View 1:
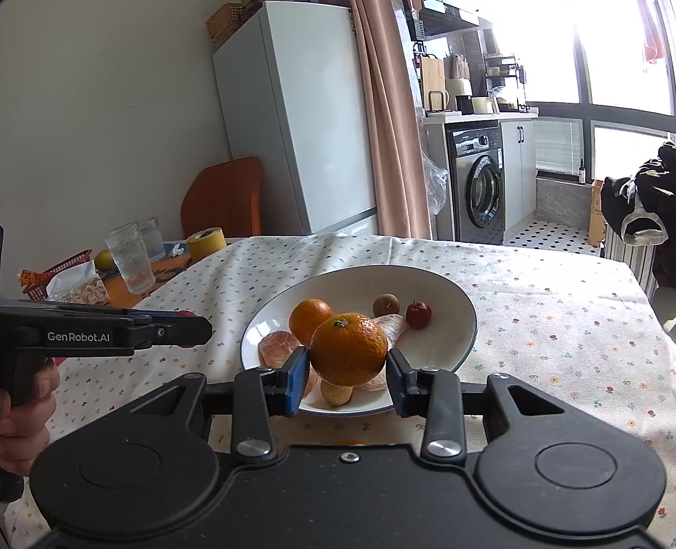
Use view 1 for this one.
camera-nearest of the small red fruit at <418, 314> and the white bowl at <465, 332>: the white bowl
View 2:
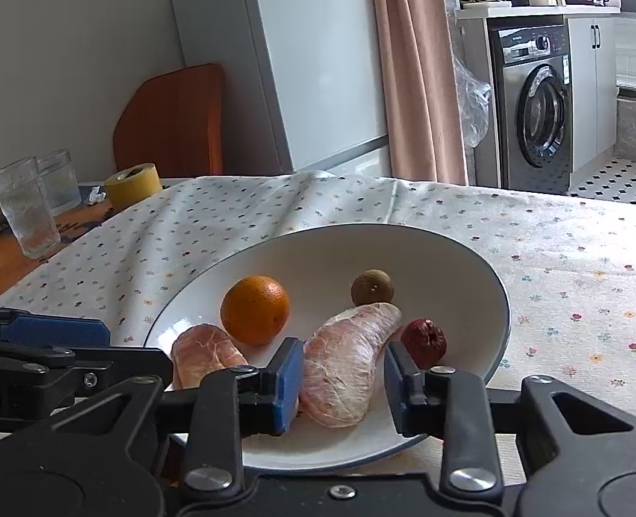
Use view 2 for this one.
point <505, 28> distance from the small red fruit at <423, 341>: 156.5 centimetres
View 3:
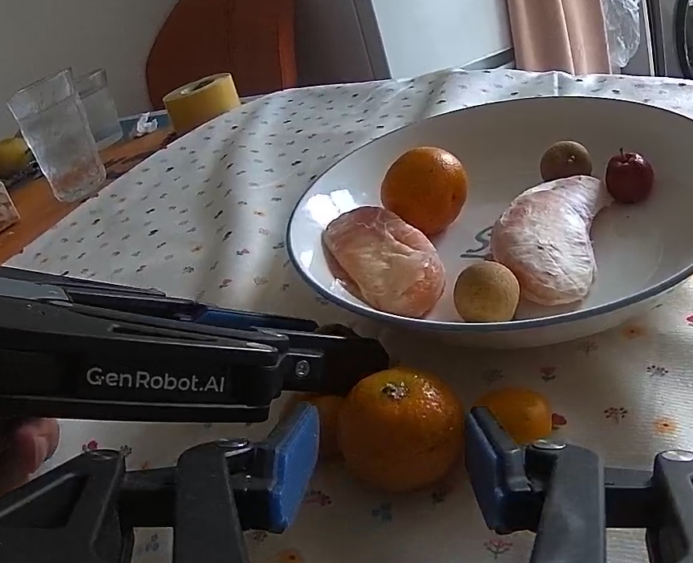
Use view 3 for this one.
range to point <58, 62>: 121.7 centimetres
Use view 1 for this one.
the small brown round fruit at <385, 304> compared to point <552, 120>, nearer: the small brown round fruit at <385, 304>
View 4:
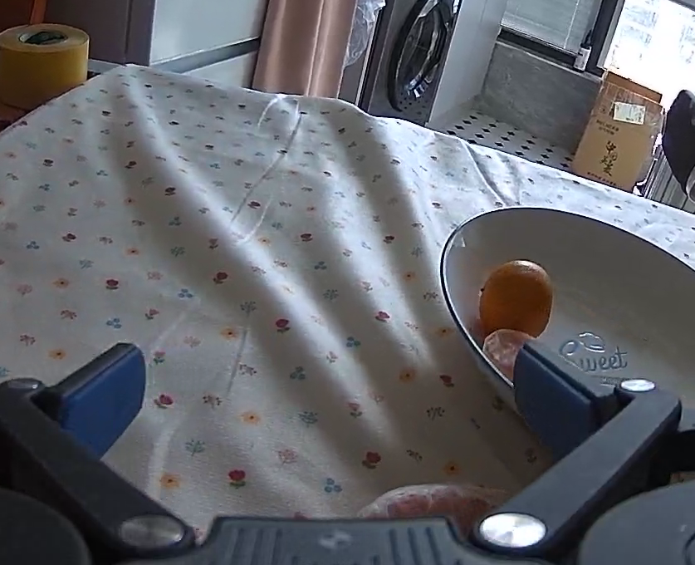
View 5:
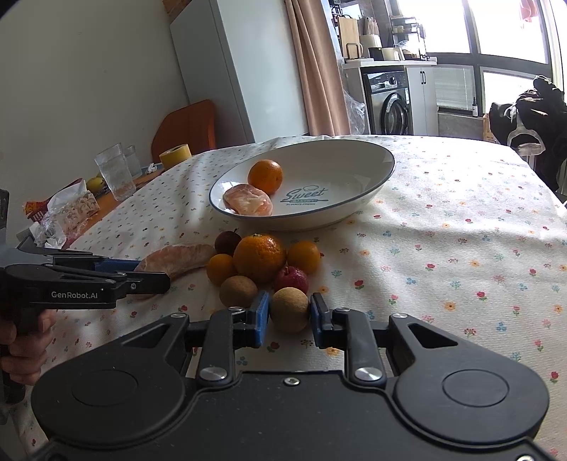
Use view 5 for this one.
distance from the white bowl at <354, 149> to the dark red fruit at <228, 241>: 20.5 centimetres
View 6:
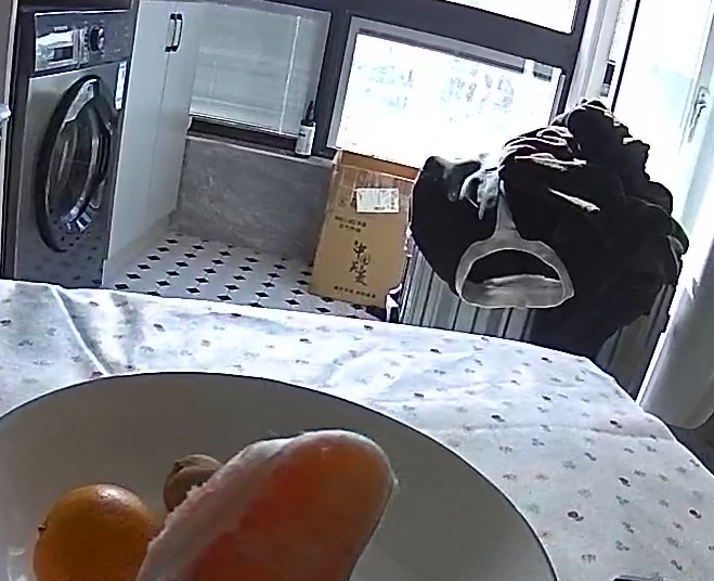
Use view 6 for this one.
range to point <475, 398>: 46.4 centimetres
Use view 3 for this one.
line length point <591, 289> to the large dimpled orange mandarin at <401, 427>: 10.8 centimetres
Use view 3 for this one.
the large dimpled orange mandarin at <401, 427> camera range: 16.8 centimetres
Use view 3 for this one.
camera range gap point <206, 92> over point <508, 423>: 42.8 centimetres
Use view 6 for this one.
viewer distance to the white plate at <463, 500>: 30.5 centimetres
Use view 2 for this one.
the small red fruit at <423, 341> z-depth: 22.2 centimetres
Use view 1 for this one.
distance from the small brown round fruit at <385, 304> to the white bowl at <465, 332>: 9.3 centimetres
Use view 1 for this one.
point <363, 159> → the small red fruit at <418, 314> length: 102.4 centimetres
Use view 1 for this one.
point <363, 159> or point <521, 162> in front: point <363, 159>
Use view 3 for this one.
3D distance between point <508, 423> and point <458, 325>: 3.4 centimetres
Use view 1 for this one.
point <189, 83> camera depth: 116.9 centimetres
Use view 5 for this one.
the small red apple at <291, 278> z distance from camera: 17.8 centimetres
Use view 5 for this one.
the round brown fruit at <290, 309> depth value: 12.7 centimetres
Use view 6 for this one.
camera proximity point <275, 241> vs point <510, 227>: point <510, 227>
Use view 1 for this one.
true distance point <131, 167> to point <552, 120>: 287.7 centimetres
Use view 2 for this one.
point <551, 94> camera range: 162.6 centimetres
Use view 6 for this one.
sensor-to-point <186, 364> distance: 42.4 centimetres
